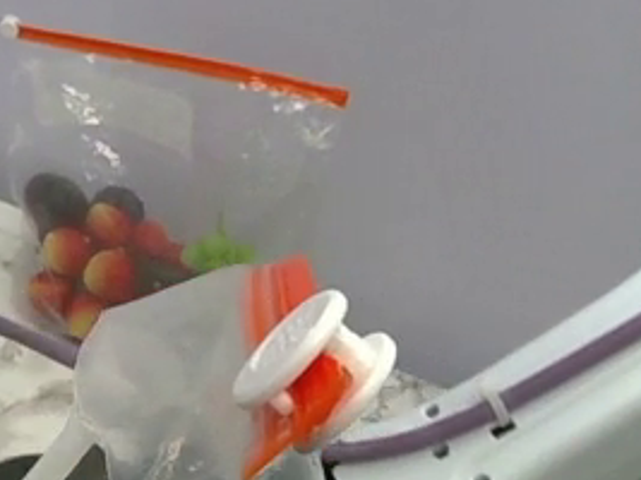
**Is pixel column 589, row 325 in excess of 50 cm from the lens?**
No.

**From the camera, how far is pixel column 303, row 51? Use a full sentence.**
The camera's distance to pixel column 303, row 51 comes out to 79.4 cm.

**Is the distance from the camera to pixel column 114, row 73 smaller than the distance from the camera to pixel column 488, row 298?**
Yes.

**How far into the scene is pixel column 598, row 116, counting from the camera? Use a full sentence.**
In camera coordinates, pixel column 598, row 116 has a depth of 77.3 cm.

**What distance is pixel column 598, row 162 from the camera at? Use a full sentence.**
From the viewpoint of this photo, pixel column 598, row 162 is 79.0 cm away.

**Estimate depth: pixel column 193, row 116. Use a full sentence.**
Looking through the camera, pixel column 193, row 116 is about 70.1 cm away.

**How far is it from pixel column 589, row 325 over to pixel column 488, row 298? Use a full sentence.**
The actual distance between pixel column 589, row 325 and pixel column 488, row 298 is close to 52.4 cm.

